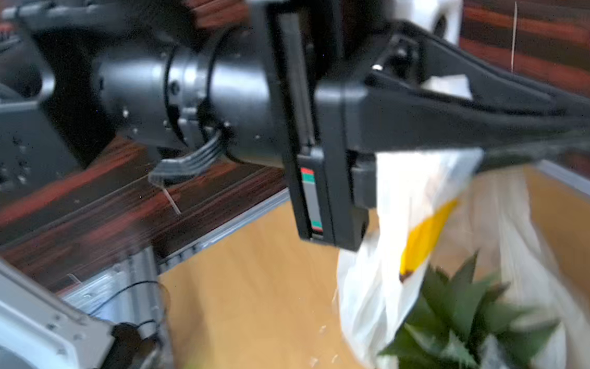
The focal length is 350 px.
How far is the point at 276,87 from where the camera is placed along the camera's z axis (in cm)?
11.5

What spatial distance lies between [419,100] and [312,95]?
0.034 metres

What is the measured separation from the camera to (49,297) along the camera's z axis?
1.257 ft

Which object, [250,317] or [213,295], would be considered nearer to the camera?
[250,317]

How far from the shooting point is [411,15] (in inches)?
5.21

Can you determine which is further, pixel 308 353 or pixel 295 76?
pixel 308 353

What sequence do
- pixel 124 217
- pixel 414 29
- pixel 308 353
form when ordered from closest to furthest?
pixel 414 29
pixel 308 353
pixel 124 217

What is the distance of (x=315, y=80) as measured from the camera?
0.377 ft

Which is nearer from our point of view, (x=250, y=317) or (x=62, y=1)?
(x=62, y=1)

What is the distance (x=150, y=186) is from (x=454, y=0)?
66.9cm

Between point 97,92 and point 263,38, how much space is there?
10.2cm

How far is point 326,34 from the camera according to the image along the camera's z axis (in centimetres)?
11.0

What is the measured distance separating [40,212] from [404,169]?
2.381 feet

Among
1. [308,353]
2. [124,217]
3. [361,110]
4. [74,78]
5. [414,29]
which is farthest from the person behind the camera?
[124,217]

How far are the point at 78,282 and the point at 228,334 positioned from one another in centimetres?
38.2

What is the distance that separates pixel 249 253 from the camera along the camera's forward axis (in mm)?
678

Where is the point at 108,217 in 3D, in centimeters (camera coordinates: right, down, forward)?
(-36.4, 5.9, 71.0)

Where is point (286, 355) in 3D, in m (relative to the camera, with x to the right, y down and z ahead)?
(-0.010, 0.232, 0.519)

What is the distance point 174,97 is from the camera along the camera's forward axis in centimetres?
15.2

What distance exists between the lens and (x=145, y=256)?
2.466ft

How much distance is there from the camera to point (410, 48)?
125 millimetres

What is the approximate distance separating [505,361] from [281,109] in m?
0.093

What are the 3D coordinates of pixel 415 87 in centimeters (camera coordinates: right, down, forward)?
(3.7, -2.8, 10.4)
